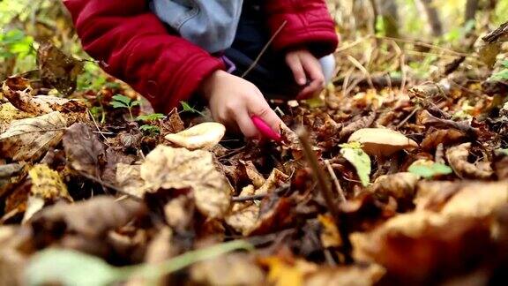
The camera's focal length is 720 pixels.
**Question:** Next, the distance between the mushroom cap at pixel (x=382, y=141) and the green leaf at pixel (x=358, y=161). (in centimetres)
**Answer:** 6.0 cm

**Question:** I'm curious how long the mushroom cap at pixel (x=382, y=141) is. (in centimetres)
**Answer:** 6.9 cm

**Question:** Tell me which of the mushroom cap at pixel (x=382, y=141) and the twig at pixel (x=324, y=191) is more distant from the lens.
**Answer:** The mushroom cap

